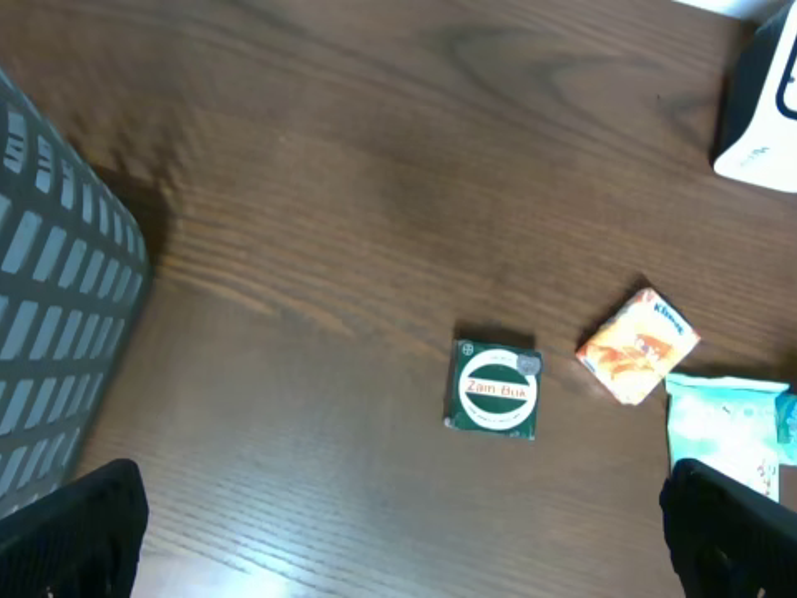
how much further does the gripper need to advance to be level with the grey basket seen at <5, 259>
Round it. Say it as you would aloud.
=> thirteen centimetres
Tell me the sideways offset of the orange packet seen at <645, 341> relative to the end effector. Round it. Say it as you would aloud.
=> right: eighteen centimetres
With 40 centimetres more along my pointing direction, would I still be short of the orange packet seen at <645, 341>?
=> no
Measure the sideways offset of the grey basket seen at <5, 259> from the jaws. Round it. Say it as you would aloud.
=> left: sixteen centimetres
